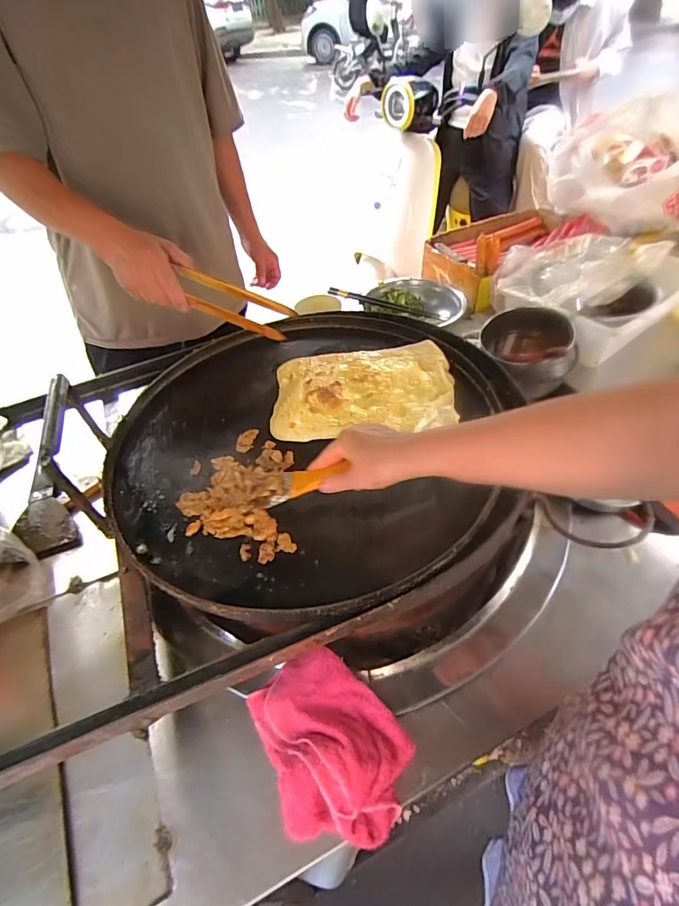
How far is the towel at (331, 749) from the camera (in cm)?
44.3
